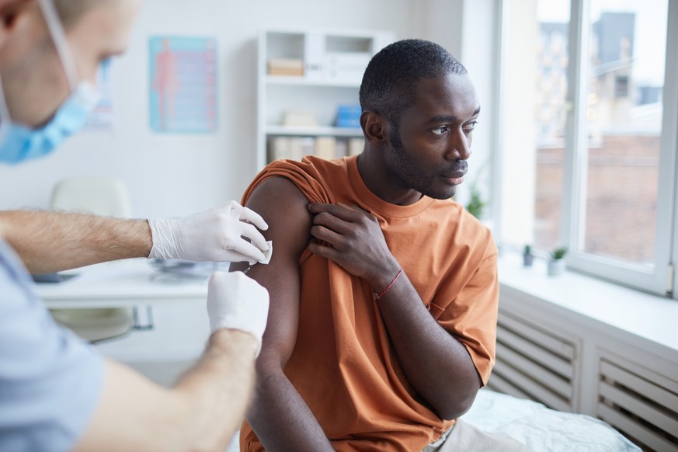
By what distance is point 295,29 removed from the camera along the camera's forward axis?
3.57 m

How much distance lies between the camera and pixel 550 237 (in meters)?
2.88

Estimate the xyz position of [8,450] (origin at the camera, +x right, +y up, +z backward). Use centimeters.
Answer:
(-33, -22, -54)

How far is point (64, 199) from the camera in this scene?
328cm

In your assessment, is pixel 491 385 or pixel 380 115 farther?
pixel 491 385

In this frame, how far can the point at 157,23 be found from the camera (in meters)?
3.71

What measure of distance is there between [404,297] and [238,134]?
2995 mm

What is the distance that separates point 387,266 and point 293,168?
1.05ft

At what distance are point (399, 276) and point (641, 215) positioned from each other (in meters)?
1.53

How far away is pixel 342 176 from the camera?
1.33 meters

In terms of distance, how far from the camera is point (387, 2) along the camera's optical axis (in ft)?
13.1

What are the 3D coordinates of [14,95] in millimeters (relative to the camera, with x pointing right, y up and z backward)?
(-382, 153, -639)

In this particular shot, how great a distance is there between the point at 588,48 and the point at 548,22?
0.39 m

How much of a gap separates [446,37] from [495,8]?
1.14ft

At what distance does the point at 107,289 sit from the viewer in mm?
2188

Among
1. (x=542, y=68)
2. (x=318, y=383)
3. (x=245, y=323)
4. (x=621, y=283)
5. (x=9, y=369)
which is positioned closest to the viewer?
(x=9, y=369)

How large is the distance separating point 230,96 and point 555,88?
2179 mm

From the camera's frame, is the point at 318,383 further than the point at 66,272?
No

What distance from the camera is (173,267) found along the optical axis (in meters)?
2.40

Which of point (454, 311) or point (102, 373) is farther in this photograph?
point (454, 311)

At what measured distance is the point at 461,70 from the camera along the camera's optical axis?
1.23 metres

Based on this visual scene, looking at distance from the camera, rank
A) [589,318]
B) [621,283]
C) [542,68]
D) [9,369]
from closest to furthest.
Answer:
1. [9,369]
2. [589,318]
3. [621,283]
4. [542,68]

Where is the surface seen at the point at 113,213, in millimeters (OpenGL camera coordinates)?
(-1319, 75, -3184)
